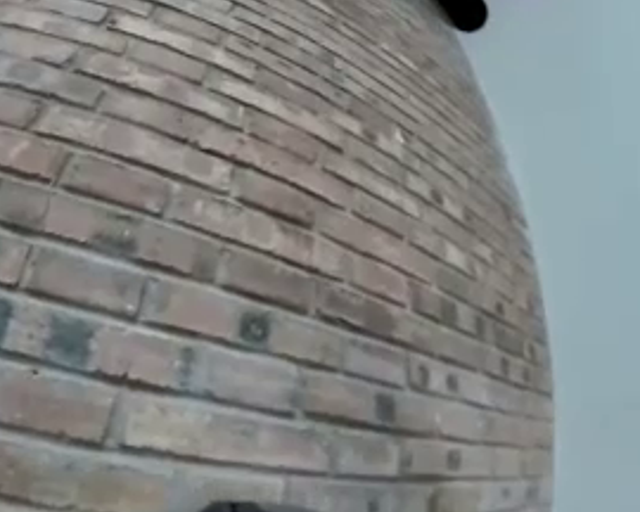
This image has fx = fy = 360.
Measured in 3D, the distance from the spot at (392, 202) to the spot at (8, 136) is 53.6 cm.
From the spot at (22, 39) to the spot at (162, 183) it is 28.3 cm.
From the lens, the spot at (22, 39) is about 32.8 cm away.
